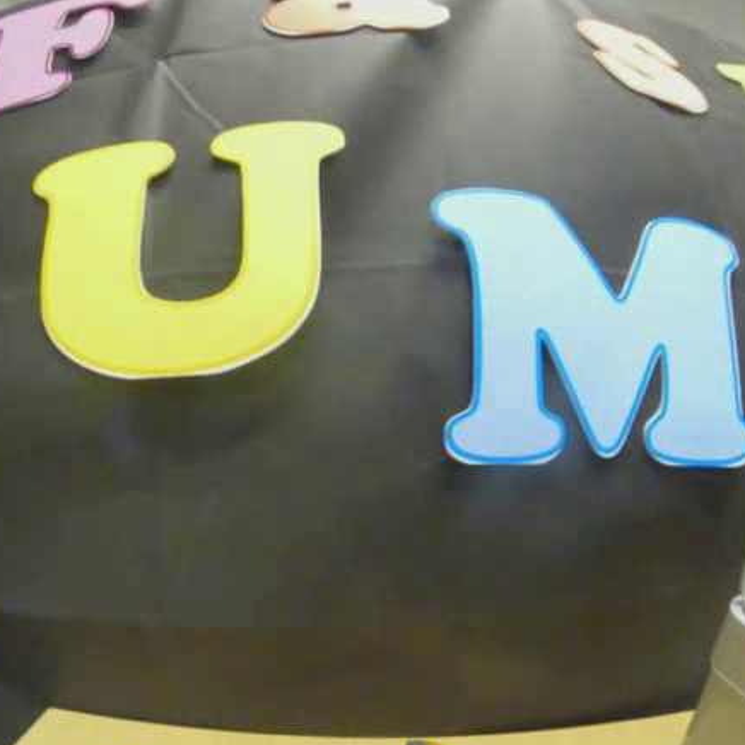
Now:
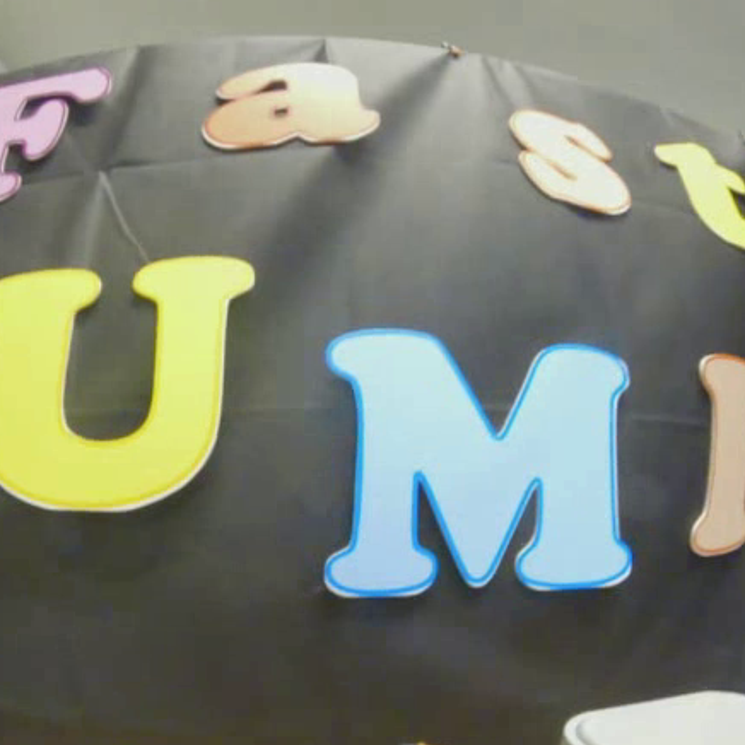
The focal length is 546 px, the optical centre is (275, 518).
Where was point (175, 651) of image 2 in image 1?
[276, 538]
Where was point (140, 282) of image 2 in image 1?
[219, 147]
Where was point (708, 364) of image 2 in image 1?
out of view
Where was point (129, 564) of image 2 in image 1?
[222, 440]
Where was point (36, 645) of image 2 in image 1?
[116, 540]
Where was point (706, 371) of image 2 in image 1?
out of view
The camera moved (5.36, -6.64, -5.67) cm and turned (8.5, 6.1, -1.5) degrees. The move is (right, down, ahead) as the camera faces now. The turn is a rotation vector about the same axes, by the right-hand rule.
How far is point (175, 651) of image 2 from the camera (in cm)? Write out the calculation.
Same point in image 1: (276, 538)
Lens distortion: too large to triangulate
Estimated depth ≈ 57.5 cm
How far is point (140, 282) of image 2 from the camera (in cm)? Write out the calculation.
Same point in image 1: (219, 147)
Lens distortion: too large to triangulate
Estimated depth ≈ 53.8 cm
